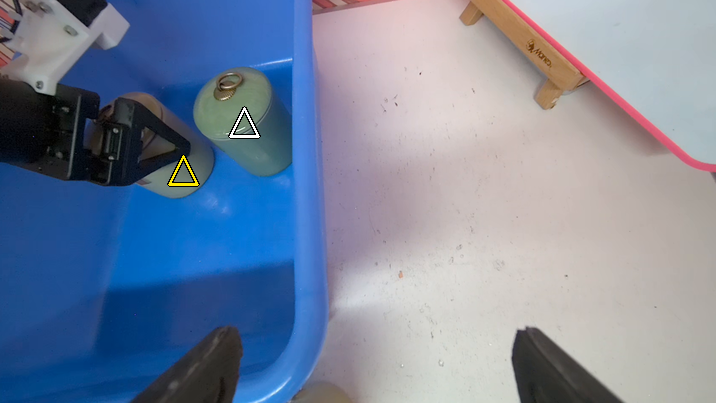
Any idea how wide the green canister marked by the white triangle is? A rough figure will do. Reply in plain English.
That'd be about 8 centimetres.

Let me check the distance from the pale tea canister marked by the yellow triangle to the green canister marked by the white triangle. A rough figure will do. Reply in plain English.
~12 centimetres

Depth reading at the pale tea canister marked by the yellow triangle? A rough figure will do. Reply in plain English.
Approximately 32 centimetres.

